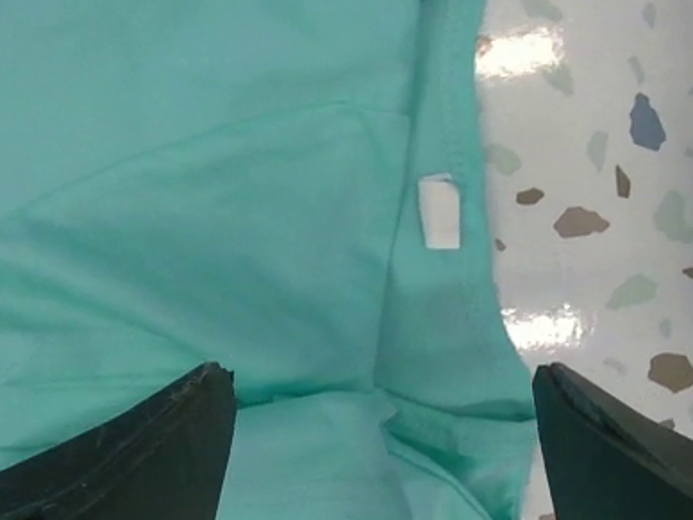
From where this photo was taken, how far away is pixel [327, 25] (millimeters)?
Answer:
Close to 255 millimeters.
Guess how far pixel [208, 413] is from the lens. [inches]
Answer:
5.1 inches.
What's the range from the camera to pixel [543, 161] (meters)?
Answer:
Pixel [543, 161] sits about 0.263 meters away.
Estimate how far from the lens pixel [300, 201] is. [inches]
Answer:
10.4 inches or so.
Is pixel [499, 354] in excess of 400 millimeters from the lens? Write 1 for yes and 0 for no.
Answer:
0
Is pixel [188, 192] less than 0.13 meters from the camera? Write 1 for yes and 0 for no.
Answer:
0
